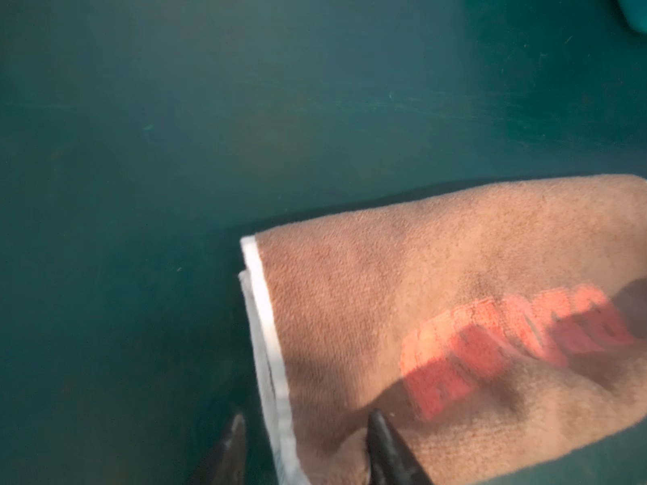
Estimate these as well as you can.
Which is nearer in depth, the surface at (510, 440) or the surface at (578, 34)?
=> the surface at (510, 440)
